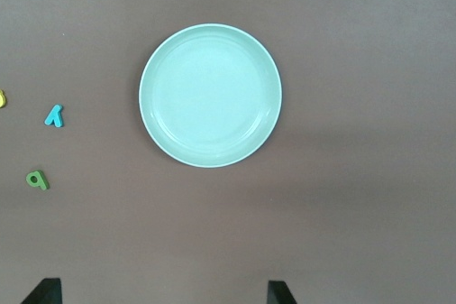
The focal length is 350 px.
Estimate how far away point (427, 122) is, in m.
0.527
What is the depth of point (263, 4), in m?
0.474
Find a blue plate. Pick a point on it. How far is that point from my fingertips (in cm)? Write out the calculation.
Where the fingertips would meet: at (167, 288), depth ≈ 16.4 cm
Blue plate: at (211, 92), depth ≈ 50.3 cm
Ahead = object depth − fingertip depth = 50.3 − 16.4 = 33.9 cm
Right of the fingertips ≈ 4.1 cm
Down from the fingertips ≈ -15.8 cm
Total distance = √(ahead² + right² + down²) = √(33.9² + 4.1² + (-15.8)²) = 37.6 cm
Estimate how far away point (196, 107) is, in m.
0.508
